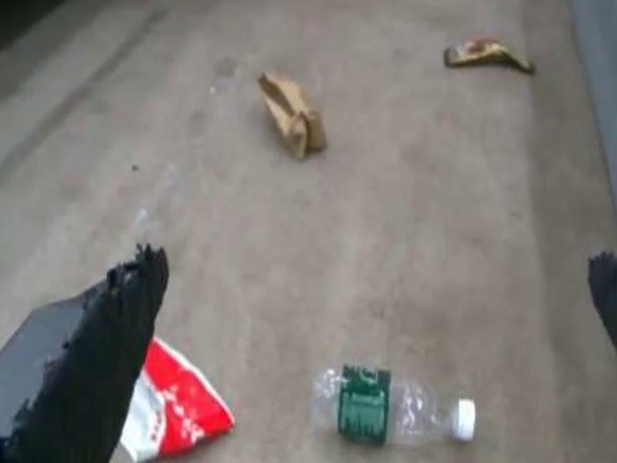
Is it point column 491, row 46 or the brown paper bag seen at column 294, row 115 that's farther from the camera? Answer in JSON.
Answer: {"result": "point column 491, row 46"}
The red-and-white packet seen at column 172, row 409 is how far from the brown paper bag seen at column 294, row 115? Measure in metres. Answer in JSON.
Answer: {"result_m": 0.500}
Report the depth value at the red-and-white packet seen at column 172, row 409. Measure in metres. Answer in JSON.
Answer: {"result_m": 0.583}
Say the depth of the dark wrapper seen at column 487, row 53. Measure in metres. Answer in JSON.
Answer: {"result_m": 1.146}
